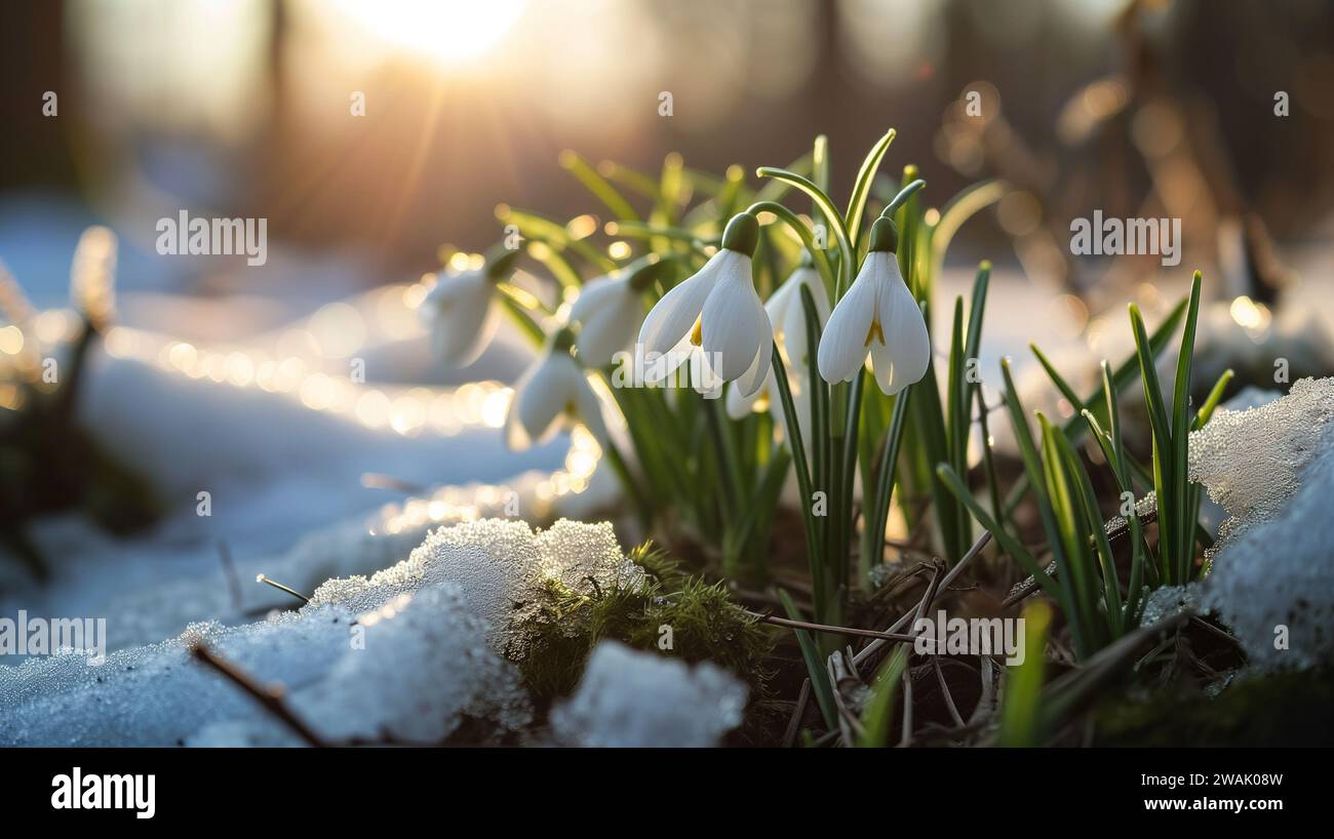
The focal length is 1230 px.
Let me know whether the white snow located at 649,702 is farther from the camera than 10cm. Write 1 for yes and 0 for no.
1
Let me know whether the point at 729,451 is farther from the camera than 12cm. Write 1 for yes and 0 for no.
1
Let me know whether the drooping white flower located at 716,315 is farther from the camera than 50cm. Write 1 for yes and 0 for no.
0
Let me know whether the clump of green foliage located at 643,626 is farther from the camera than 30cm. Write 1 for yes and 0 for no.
0
